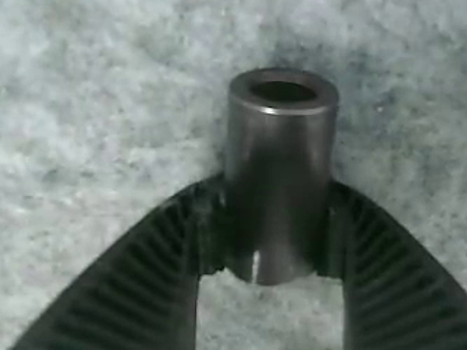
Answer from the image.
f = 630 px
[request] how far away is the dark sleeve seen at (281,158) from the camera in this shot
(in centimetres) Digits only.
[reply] 10.2
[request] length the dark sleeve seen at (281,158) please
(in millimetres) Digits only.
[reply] 38
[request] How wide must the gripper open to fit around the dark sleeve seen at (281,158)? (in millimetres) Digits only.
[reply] 18
